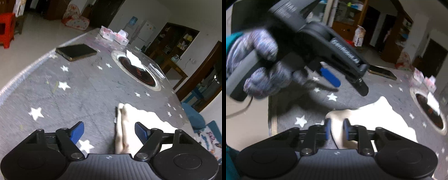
Give the depth of the dark phone at pixel x=76, y=52 relative to the camera. In mm, please. Tell me briefly.
=> I'd estimate 341 millimeters.
Need depth of the white bar at pixel x=157, y=70 from the camera. In mm, please. Tell me briefly.
=> Maybe 763 millimeters.
Can you estimate how far the dark phone at pixel x=76, y=52 is from the white bar at pixel x=157, y=70? In mm, please. Tell me briefly.
=> About 617 millimeters, straight-line.
I want to know how far the spot at x=177, y=82 is from the camera. In mm, please. Tell me briefly.
=> Estimated at 2459 millimeters.
So how far away from us is the grey star-patterned table at pixel x=73, y=102 in this picture? In mm, please. Tell me briefly.
=> Approximately 203 millimeters.
does the camera sit more than 800 millimeters from the spot at x=163, y=108
=> No.
